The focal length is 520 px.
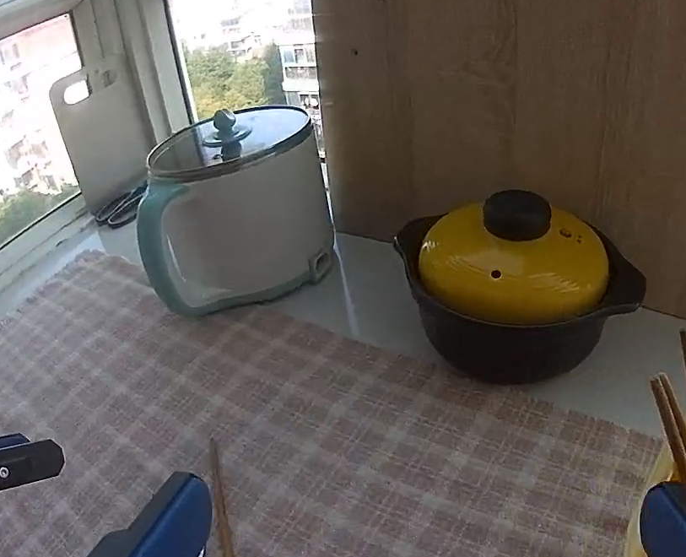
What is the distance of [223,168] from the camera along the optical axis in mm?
428

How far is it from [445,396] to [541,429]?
77 mm

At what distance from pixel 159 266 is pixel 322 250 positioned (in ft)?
0.545

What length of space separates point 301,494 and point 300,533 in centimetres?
3.0

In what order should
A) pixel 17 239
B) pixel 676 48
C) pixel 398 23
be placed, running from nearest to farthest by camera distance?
pixel 676 48
pixel 398 23
pixel 17 239

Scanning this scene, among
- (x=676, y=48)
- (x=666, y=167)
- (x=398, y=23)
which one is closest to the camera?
(x=676, y=48)

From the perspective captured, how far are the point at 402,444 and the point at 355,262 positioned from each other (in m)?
0.242

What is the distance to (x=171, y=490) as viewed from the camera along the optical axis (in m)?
0.097

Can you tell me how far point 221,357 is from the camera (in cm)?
45.5

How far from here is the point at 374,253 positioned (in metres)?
0.558

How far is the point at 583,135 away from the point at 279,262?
0.969 feet

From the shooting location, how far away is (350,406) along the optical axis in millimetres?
385

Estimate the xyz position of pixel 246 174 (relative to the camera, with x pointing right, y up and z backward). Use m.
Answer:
(-0.084, 0.089, -0.436)

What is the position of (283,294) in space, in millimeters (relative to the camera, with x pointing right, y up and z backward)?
(-59, -16, -519)

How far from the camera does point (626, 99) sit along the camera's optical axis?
13.67 inches

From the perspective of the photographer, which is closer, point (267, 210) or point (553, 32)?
point (553, 32)

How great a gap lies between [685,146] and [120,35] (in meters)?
0.787

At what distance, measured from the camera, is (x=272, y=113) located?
532 mm

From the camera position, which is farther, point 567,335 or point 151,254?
point 151,254

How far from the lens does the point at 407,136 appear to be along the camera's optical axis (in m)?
0.488

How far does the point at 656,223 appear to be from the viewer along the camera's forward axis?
378mm

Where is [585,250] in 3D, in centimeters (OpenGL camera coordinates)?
(17.4, 2.3, -34.8)

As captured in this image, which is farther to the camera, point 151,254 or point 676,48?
point 151,254
